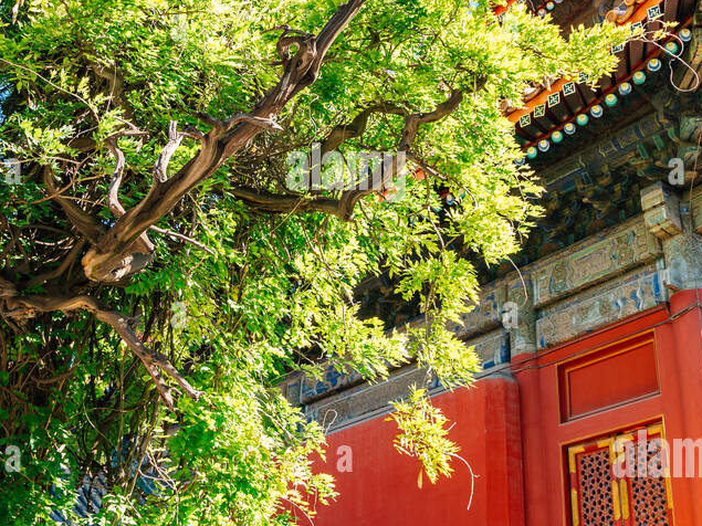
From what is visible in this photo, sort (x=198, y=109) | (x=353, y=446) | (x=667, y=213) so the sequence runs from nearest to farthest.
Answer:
(x=198, y=109), (x=667, y=213), (x=353, y=446)

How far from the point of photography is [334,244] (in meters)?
5.58

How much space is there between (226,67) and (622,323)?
4687 mm

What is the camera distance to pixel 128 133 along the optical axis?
15.4 feet

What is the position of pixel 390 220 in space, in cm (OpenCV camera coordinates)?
(26, -29, 590)

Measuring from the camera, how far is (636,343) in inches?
311

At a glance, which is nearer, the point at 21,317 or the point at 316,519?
the point at 21,317

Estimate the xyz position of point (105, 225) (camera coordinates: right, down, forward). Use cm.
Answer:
(-133, -20, 482)

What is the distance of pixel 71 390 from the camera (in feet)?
17.0

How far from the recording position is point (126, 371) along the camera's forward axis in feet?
17.3

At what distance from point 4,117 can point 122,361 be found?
1648 mm

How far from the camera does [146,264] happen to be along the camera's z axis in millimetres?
4600

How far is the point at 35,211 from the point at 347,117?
6.15ft

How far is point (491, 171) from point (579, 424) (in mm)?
3255

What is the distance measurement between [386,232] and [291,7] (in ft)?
5.35

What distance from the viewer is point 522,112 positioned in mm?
7152

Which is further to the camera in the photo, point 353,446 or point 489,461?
point 353,446

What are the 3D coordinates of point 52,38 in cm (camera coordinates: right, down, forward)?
(-152, -115, 446)

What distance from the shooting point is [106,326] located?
5416 mm

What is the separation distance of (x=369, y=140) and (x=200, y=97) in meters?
1.08

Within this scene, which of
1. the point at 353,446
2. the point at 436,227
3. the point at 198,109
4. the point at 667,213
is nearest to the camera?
the point at 198,109

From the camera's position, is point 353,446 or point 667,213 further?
point 353,446

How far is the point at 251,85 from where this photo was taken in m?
5.07
